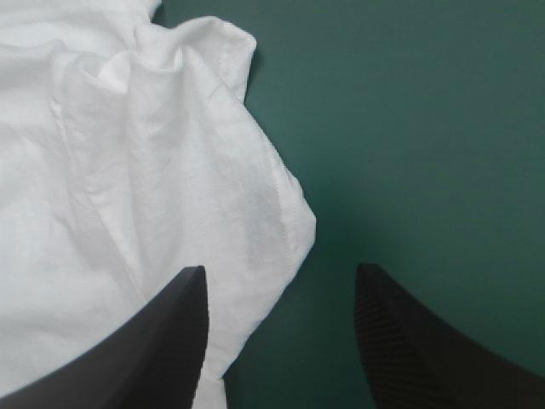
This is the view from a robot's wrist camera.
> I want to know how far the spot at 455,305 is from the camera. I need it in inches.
8.6 in
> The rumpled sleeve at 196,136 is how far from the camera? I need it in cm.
23.3 cm
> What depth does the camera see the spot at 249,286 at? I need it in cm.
22.1 cm
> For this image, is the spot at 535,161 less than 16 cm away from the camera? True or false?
false
